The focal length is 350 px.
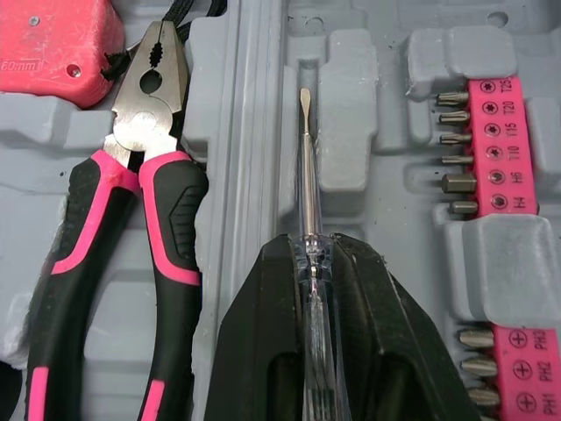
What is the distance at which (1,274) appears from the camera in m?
0.11

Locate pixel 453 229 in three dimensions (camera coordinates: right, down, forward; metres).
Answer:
(0.051, 0.006, 0.101)

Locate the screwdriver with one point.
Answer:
(305, 176)

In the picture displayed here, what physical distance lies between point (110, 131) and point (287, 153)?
0.07m

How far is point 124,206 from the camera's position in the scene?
11.6 cm

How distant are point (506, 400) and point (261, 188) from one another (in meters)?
0.09

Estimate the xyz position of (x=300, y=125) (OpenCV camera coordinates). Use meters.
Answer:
(0.006, -0.028, 0.114)

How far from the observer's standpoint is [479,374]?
0.09 meters

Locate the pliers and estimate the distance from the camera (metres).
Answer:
(140, 146), 0.116 metres

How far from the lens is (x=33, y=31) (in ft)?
0.42

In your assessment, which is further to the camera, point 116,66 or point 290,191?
point 116,66

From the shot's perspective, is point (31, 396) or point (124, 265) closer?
point (31, 396)

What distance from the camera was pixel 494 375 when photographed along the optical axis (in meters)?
0.09

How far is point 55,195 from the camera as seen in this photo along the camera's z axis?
115 millimetres

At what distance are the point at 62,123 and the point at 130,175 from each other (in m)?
0.04

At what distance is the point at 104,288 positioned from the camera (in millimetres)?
114

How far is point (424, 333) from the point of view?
0.203ft

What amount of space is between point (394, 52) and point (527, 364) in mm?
108

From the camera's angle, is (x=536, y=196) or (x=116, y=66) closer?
(x=536, y=196)
